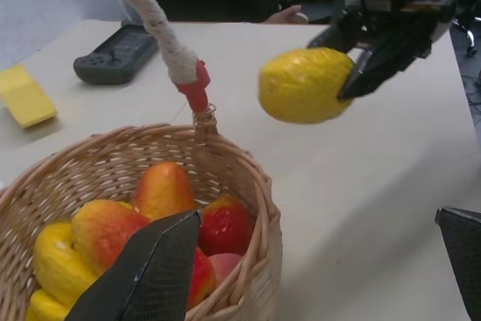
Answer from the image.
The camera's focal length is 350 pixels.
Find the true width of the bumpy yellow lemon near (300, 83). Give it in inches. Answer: 2.0in
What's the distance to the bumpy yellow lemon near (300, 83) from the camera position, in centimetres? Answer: 20.7cm
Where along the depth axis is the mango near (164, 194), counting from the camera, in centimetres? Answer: 26.2cm
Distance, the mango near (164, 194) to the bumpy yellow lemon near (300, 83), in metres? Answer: 0.133m
